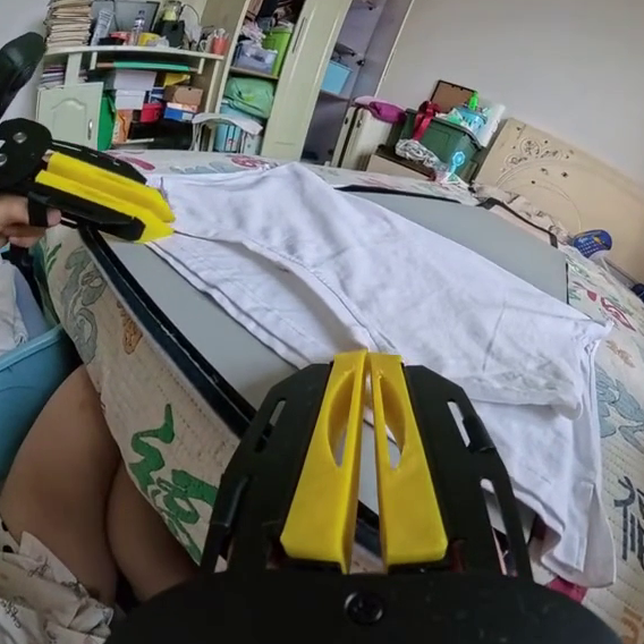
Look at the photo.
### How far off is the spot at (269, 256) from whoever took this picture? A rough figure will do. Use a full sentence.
The spot at (269, 256) is at a depth of 35 centimetres.

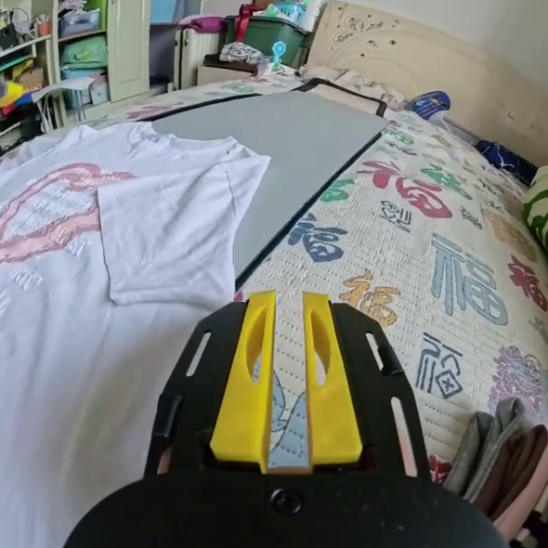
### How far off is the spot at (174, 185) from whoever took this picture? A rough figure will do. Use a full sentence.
The spot at (174, 185) is at a depth of 43 centimetres.

